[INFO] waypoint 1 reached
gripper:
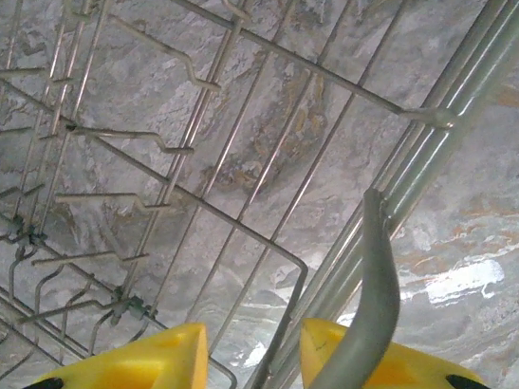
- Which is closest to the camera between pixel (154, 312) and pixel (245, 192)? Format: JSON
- {"value": "pixel (245, 192)"}
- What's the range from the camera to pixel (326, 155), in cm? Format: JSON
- {"value_cm": 25.3}
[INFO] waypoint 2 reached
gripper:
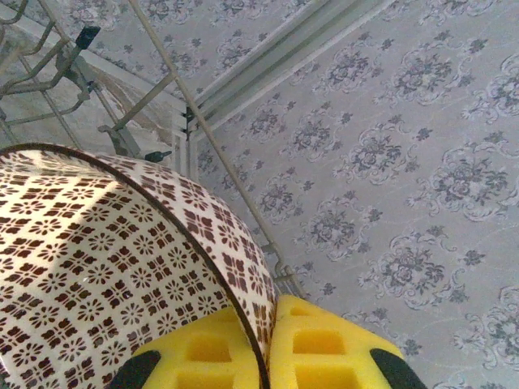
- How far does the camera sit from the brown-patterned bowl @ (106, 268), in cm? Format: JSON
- {"value_cm": 12.6}
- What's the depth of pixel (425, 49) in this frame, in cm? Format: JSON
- {"value_cm": 30.5}
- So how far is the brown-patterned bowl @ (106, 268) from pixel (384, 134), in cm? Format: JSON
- {"value_cm": 27.8}
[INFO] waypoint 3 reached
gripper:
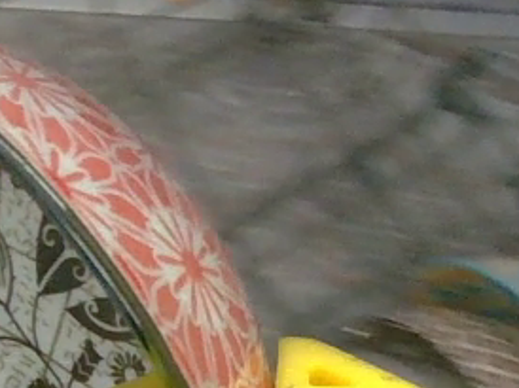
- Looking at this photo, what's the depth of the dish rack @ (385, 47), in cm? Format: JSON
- {"value_cm": 52.6}
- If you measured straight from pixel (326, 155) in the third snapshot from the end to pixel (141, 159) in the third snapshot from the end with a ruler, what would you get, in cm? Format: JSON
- {"value_cm": 14.7}
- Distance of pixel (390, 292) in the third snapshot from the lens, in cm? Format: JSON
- {"value_cm": 45.6}
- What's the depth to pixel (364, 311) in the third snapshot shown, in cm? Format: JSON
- {"value_cm": 44.9}
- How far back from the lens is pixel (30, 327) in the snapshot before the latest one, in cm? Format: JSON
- {"value_cm": 12.0}
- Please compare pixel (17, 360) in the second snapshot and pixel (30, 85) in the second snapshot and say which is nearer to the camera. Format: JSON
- {"value": "pixel (17, 360) in the second snapshot"}
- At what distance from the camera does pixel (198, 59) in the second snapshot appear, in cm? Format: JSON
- {"value_cm": 43.5}
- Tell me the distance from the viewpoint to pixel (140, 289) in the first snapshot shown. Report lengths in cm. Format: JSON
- {"value_cm": 32.5}
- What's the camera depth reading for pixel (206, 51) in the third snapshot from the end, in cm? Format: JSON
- {"value_cm": 26.1}
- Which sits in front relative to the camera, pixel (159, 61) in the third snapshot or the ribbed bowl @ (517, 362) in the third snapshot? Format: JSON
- {"value": "ribbed bowl @ (517, 362) in the third snapshot"}
